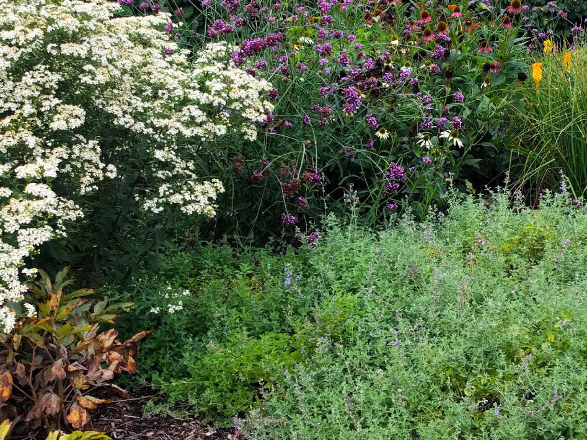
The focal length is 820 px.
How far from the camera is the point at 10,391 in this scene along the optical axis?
9.55 ft

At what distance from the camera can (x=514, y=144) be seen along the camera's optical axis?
5367 millimetres

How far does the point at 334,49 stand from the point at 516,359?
2481mm

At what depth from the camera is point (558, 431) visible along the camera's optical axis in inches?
112

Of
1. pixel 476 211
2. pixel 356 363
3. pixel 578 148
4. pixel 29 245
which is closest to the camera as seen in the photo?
pixel 29 245

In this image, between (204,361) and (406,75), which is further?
(406,75)

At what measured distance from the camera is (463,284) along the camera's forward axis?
3.49 meters

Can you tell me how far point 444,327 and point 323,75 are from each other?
78.3 inches

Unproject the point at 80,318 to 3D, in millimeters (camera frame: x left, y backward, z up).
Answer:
(832, -3206, -383)

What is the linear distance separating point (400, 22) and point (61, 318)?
146 inches

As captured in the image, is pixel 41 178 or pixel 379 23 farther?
pixel 379 23

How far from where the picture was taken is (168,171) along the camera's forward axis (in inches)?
136

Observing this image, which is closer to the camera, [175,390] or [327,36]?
[175,390]

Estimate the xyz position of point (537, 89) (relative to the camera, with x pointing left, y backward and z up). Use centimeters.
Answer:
(-164, -544, 88)

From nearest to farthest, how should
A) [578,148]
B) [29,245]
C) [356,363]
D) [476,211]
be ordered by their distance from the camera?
[29,245] → [356,363] → [476,211] → [578,148]

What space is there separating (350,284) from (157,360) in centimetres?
93

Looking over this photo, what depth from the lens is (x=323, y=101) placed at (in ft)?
15.5

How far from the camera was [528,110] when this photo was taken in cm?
549

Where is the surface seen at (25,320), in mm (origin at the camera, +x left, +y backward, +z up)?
(989, -3027, -371)

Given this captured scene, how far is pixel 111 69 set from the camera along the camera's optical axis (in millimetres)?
3203

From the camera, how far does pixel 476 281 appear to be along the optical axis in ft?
11.9

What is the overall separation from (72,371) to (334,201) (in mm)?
2202

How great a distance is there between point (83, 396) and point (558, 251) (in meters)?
2.26
